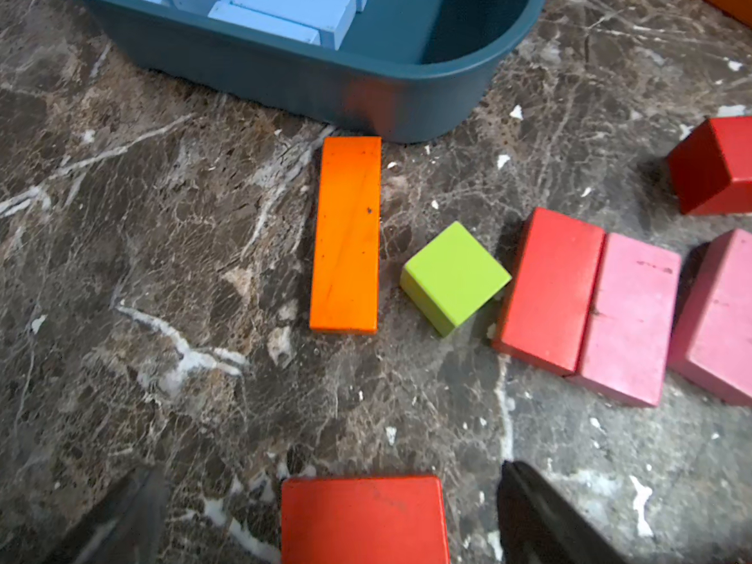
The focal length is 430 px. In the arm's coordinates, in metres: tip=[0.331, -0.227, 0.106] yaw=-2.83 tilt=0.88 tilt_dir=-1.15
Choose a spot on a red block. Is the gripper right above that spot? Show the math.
Red block: pixel (366, 525)
Going straight down, the gripper lands at: (351, 458)
Offset right in the picture ~ 0.005 m
Offset up in the picture ~ -0.020 m
Picture right, in the arm's axes = (cos(yaw), sin(yaw)) = (cos(-2.83), sin(-2.83)) = (-0.952, -0.307)
Picture up, in the arm's axes = (-sin(yaw), cos(yaw)) = (0.307, -0.952)
Move = offset right * picture right + offset up * picture up = 0.005 * (-0.952, -0.307) + (-0.020) * (0.307, -0.952) = (-0.011, 0.018) m
Goal = tip + move = (0.331, -0.227) + (-0.011, 0.018) = (0.320, -0.209) m
Distance to move = sqrt((-0.011)**2 + 0.018**2) = 0.021 m
Lined up (within 0.02 m)? 0.021 >= 0.02, so no
